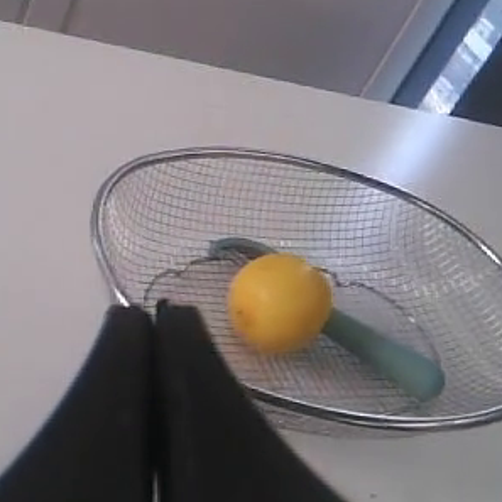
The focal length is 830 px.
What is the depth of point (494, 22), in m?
1.256
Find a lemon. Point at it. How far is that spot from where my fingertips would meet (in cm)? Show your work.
Where the fingertips would meet: pixel (152, 365), depth ~ 12.0 cm
Lemon: pixel (281, 298), depth ~ 45.8 cm
Ahead = object depth - fingertip depth = 45.8 - 12.0 = 33.8 cm
Right of the fingertips ~ 7.5 cm
Down from the fingertips ~ 5.4 cm
Distance = sqrt(ahead**2 + right**2 + down**2) = sqrt(33.8**2 + 7.5**2 + 5.4**2) = 35.0 cm
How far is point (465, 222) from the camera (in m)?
0.731
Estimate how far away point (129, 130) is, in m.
0.653
